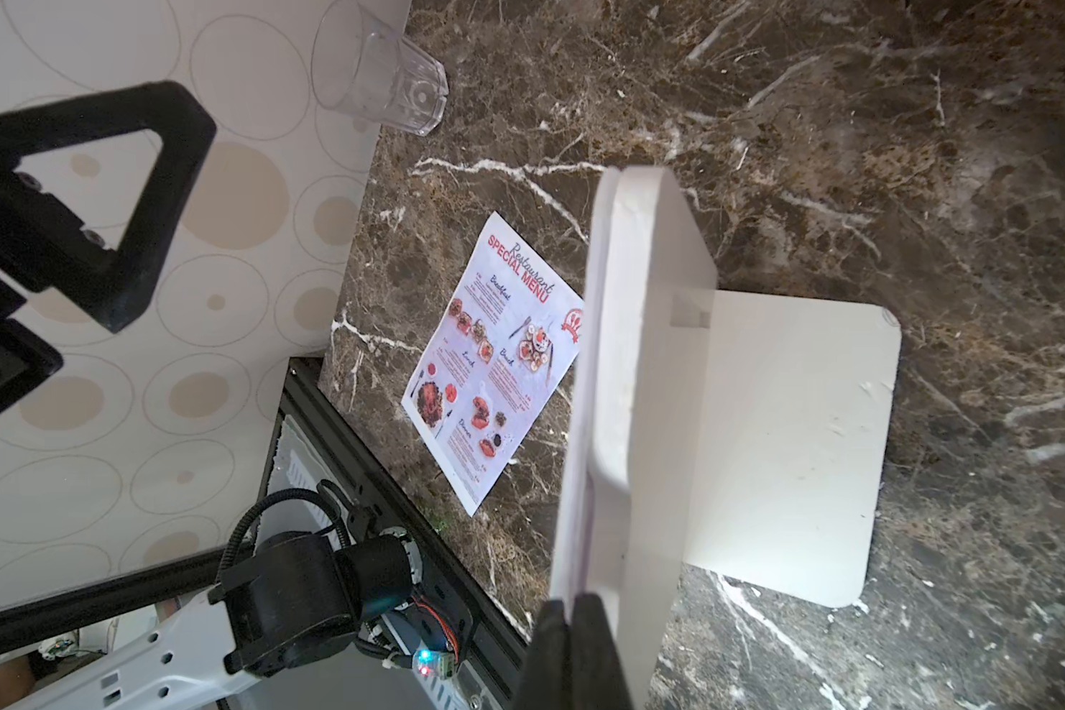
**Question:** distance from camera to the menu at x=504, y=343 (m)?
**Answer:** 0.402 m

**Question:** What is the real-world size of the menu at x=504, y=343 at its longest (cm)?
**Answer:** 20.6 cm

